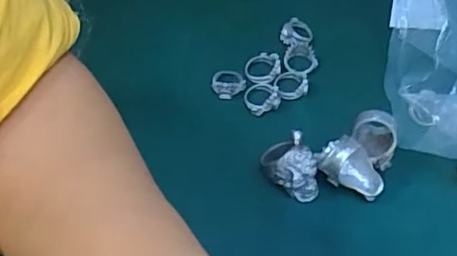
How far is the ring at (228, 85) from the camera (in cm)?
37.4
